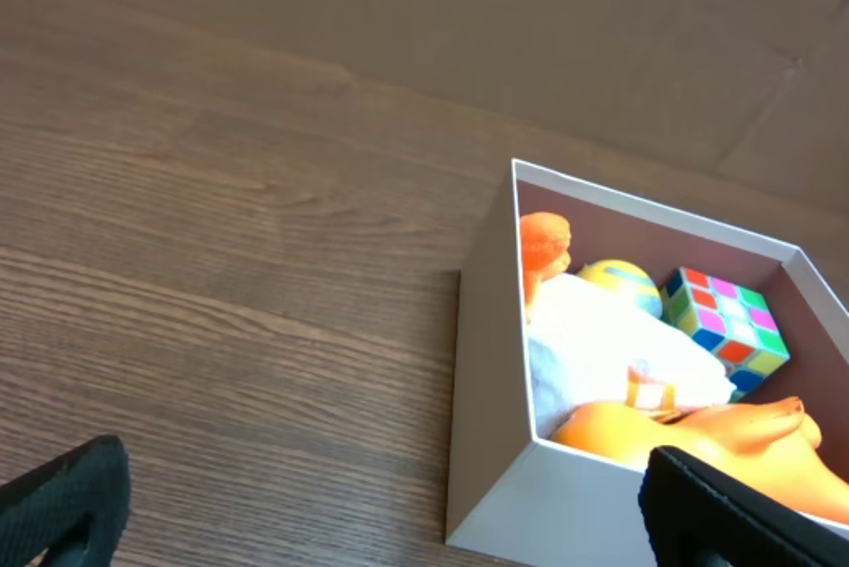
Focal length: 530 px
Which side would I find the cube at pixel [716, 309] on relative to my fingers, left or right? right
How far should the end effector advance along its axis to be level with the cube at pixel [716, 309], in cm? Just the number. 20.5
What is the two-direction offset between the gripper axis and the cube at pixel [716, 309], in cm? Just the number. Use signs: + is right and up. 19.8, -8.5
